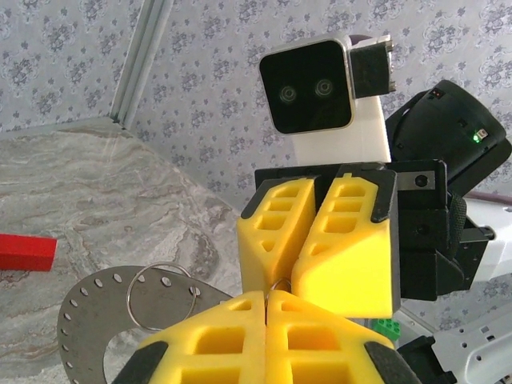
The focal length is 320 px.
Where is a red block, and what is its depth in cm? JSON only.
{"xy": [22, 252], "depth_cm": 36.0}
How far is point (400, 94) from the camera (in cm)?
60.1
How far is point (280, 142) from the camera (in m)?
0.709
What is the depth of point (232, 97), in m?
0.711
